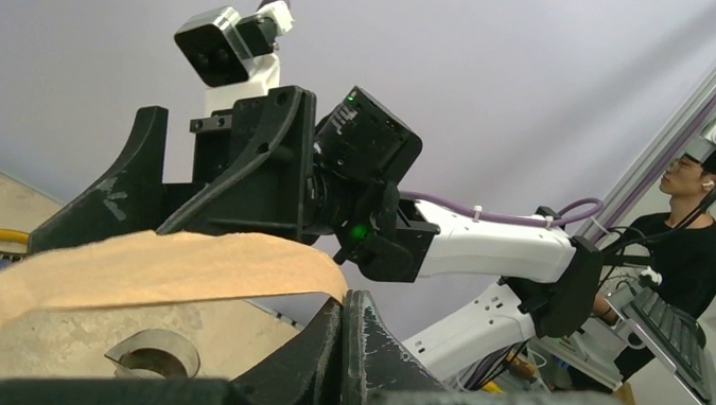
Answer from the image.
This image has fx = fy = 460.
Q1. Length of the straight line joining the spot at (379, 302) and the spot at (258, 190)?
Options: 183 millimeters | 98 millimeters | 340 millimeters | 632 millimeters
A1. 632 millimeters

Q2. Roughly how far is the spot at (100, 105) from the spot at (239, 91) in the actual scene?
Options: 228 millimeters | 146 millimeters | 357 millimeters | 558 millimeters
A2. 558 millimeters

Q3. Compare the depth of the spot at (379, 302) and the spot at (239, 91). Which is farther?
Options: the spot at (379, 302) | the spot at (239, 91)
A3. the spot at (379, 302)

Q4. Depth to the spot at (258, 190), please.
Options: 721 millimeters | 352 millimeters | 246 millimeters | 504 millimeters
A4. 246 millimeters

